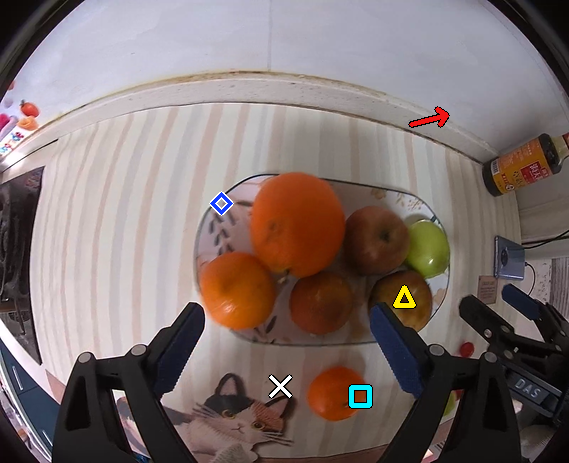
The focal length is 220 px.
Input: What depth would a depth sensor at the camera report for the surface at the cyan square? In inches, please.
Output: 6.6
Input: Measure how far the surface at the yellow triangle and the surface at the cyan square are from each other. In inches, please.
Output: 4.3
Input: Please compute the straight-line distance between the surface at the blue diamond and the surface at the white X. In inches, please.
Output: 8.0
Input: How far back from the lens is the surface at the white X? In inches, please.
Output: 8.0
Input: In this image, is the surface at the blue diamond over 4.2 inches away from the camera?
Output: Yep
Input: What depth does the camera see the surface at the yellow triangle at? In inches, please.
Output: 6.3
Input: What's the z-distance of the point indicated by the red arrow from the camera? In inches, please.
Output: 8.1
